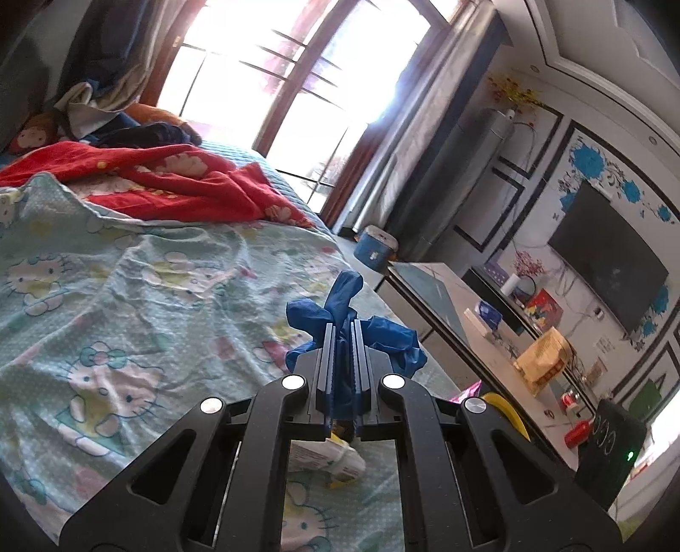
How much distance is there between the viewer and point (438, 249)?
2581 millimetres

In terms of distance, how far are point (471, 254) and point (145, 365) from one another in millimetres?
2660

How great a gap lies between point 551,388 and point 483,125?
2.175 metres

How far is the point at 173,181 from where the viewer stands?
37.6 cm

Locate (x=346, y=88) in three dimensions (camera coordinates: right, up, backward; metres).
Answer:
(0.042, 1.295, -1.531)

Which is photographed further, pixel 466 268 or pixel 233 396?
pixel 466 268

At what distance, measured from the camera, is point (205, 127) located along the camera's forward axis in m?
1.228

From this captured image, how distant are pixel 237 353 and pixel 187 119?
1.496 metres

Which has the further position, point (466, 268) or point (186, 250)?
point (466, 268)

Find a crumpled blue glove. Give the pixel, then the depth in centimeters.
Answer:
(340, 310), 13.2 centimeters

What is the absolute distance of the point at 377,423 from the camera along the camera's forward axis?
0.064 metres

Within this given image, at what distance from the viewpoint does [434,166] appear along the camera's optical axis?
2.103m

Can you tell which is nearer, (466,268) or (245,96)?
(245,96)

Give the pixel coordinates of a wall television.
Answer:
(608, 259)

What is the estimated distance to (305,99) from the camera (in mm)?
1450

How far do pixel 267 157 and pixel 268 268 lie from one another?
149.7 cm

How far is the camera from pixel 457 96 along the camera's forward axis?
5.290ft

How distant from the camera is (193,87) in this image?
100.3 cm

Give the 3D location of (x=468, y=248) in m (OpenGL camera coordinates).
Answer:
(1.279, 0.226, -2.398)
